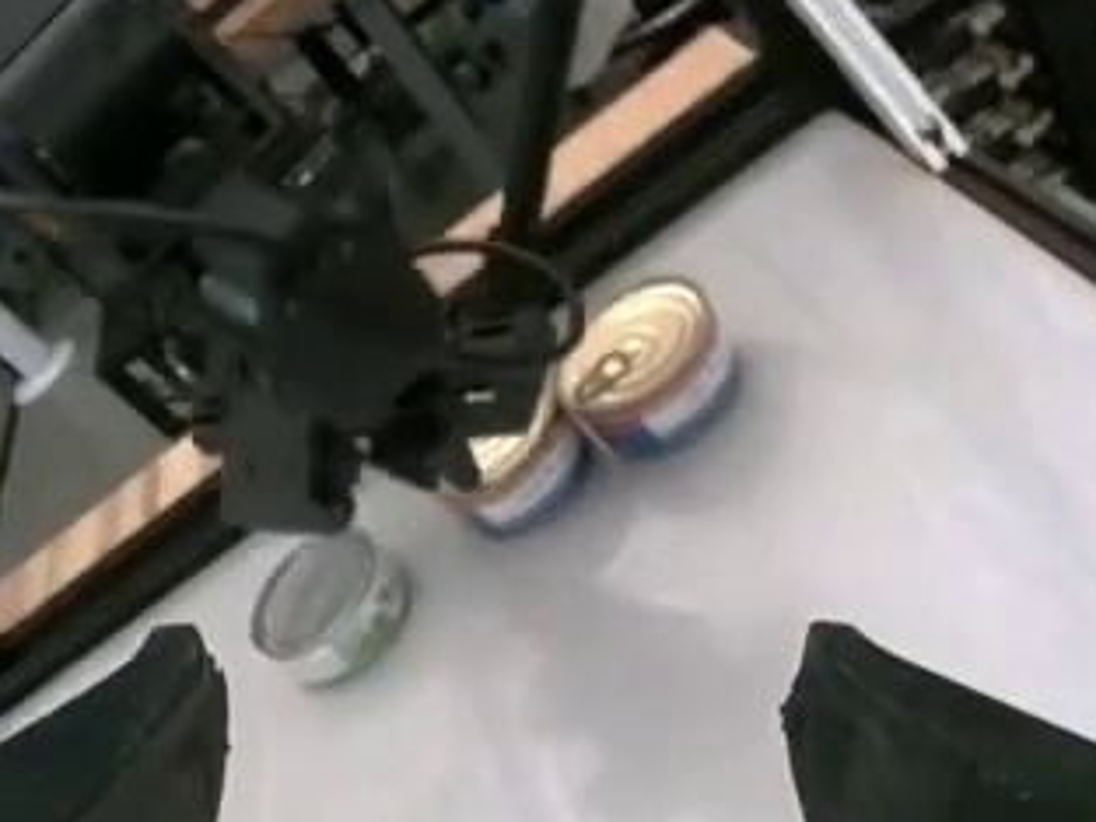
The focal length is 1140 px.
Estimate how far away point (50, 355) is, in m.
3.977
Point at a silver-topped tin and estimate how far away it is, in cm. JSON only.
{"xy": [320, 603], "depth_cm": 61.1}
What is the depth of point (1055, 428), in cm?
43.1
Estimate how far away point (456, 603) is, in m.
0.594
